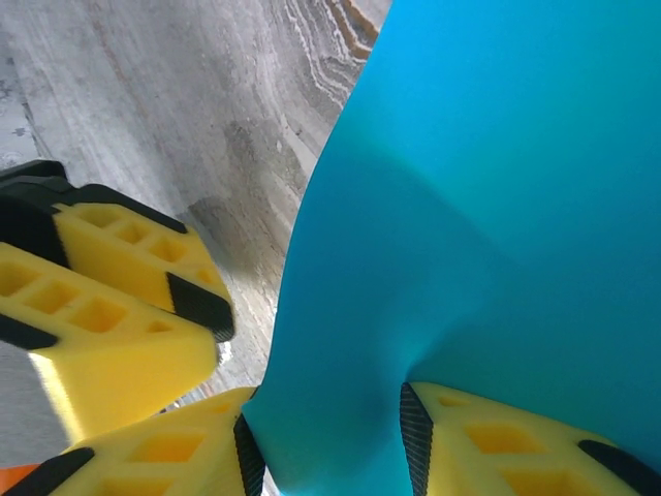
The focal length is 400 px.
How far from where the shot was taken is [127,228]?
131 mm

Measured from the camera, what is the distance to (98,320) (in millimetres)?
104

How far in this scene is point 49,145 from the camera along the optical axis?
45.5cm

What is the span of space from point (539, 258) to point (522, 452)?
1.31 inches

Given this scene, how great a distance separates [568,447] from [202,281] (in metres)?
0.101

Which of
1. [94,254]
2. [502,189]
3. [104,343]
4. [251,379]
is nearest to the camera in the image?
[502,189]

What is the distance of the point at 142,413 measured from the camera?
104 mm

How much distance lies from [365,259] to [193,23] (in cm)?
8.8

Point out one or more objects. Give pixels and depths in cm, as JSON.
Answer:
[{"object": "sheet", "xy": [496, 208], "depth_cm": 6.3}]

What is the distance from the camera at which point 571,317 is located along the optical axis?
0.060 metres

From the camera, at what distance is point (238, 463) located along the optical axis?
0.226 ft

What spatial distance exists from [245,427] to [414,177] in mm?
56

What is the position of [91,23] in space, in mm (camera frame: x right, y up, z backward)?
(-113, 105, -187)

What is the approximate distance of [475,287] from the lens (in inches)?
2.77

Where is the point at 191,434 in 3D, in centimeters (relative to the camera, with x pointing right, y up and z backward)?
(-2.5, -3.3, -7.1)

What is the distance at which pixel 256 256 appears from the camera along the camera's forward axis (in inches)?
5.41

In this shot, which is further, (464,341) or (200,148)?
(200,148)

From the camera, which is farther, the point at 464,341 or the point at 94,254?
the point at 94,254
